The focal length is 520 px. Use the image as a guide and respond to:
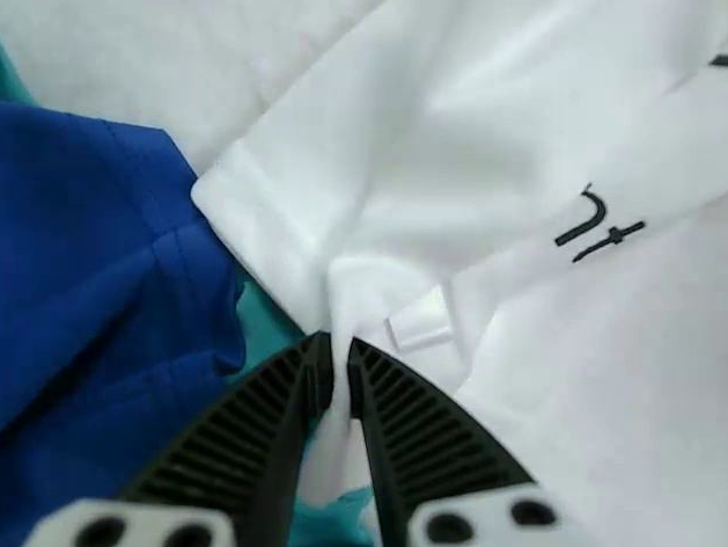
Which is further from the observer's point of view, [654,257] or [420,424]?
[654,257]

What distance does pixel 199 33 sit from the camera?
142mm

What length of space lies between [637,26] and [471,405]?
108mm

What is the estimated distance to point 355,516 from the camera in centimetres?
14.6

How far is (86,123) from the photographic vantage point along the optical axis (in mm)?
140

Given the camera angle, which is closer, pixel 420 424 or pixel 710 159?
pixel 420 424

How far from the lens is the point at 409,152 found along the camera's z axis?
131 mm

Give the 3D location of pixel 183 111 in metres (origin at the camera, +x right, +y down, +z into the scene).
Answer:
(-0.051, -0.045, 0.148)

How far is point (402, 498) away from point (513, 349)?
0.257 ft

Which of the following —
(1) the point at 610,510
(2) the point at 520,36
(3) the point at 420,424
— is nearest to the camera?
(3) the point at 420,424

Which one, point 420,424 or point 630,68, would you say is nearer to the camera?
point 420,424

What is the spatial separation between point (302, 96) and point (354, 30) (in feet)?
0.069

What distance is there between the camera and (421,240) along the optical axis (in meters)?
0.131

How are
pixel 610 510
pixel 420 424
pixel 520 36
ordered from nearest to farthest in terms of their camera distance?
pixel 420 424 → pixel 520 36 → pixel 610 510

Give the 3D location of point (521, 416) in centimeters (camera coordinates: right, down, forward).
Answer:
(4.6, 4.2, 15.3)

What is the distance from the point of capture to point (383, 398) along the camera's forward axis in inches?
4.13

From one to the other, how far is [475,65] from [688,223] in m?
0.068

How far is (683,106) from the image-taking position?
12.9cm

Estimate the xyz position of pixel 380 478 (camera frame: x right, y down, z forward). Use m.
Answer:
(0.003, 0.035, 0.090)

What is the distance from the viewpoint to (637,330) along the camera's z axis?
0.470ft

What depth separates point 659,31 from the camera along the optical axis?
127 millimetres

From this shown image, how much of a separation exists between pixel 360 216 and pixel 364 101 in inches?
1.14
